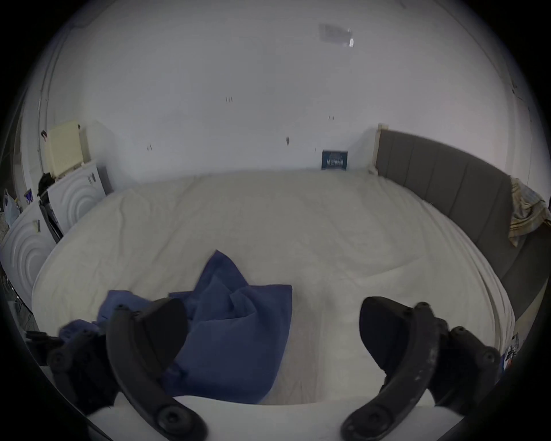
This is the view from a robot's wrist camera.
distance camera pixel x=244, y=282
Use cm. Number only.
29.5
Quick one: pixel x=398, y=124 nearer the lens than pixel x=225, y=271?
no
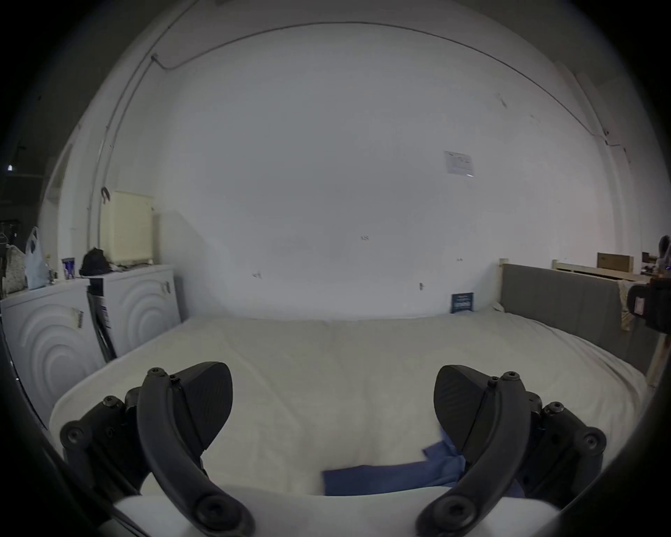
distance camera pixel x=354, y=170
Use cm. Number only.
105.9
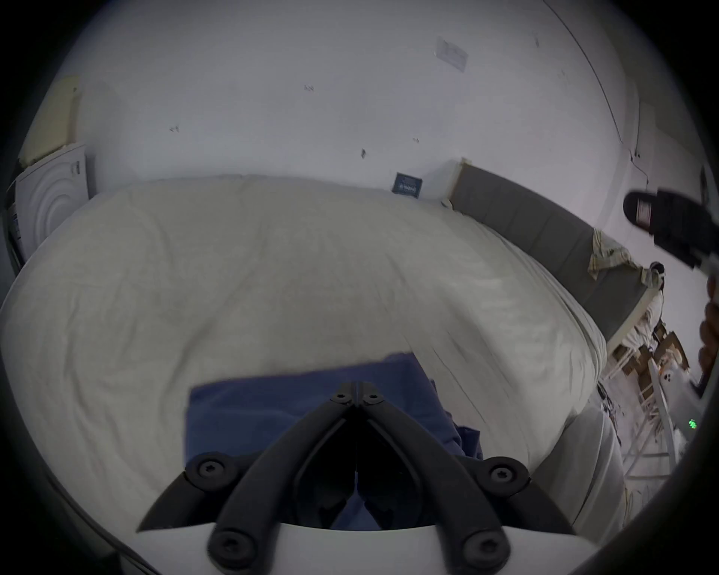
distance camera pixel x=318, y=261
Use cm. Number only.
36.7
